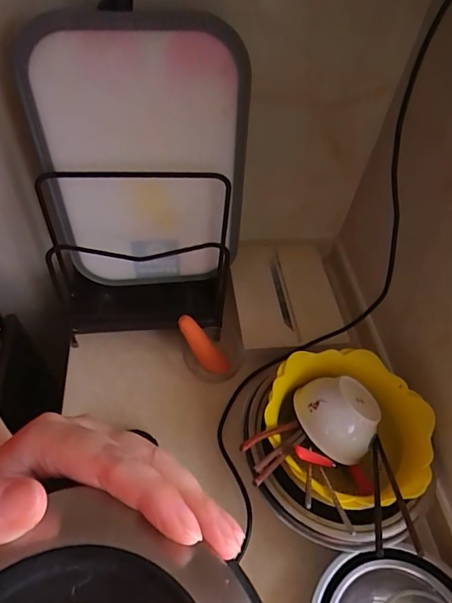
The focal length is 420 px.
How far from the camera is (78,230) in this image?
0.662m

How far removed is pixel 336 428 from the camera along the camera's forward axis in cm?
55.8

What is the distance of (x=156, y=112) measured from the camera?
0.506 meters

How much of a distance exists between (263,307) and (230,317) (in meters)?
0.071

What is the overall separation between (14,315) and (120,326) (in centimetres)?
39.9

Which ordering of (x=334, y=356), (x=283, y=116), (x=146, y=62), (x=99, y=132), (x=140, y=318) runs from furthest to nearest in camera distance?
(x=283, y=116) → (x=140, y=318) → (x=334, y=356) → (x=99, y=132) → (x=146, y=62)

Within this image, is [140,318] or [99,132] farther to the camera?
[140,318]

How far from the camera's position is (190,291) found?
74.5 centimetres

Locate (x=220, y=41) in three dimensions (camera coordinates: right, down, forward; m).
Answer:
(-0.006, -0.297, 0.476)

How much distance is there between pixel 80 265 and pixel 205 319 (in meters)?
0.232

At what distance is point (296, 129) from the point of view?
82.0cm

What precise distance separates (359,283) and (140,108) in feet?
2.059

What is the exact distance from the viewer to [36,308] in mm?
938

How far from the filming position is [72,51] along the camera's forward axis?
45.3 cm

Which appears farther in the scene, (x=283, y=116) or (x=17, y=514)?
(x=283, y=116)

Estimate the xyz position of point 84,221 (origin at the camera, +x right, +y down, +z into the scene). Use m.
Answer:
(-0.224, -0.125, 0.655)

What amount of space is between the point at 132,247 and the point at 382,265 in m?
0.521

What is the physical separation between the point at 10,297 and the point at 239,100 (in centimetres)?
68.7

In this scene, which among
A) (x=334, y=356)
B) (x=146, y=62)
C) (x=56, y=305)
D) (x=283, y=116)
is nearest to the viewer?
(x=146, y=62)

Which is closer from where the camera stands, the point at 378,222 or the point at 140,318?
the point at 140,318

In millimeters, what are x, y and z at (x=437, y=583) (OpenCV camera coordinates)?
(259, 345, 510)

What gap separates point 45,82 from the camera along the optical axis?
1.593ft

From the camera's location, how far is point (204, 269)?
0.726 metres
